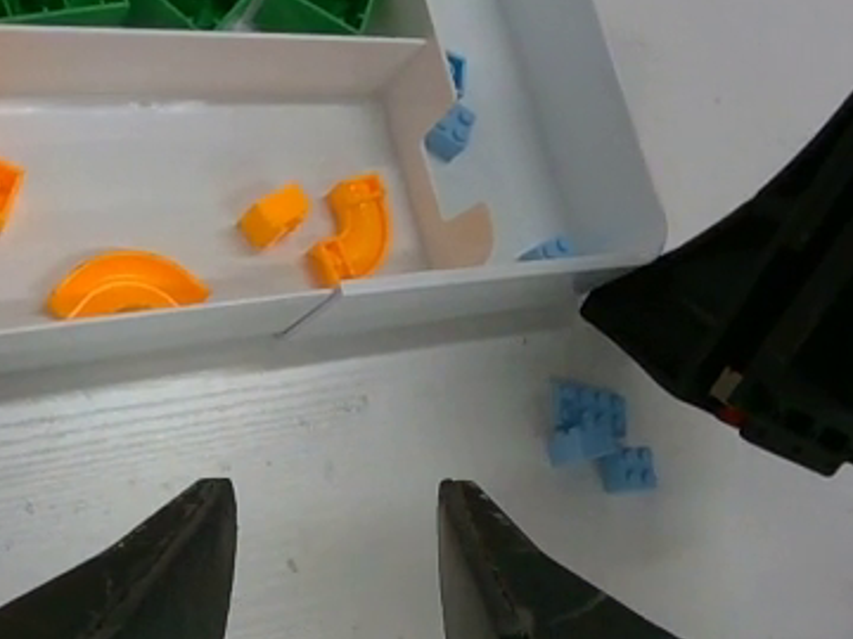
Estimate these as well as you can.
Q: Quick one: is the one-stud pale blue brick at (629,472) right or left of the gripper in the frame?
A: right
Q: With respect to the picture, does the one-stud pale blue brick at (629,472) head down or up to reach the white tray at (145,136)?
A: up
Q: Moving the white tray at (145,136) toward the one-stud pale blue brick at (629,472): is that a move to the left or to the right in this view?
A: right
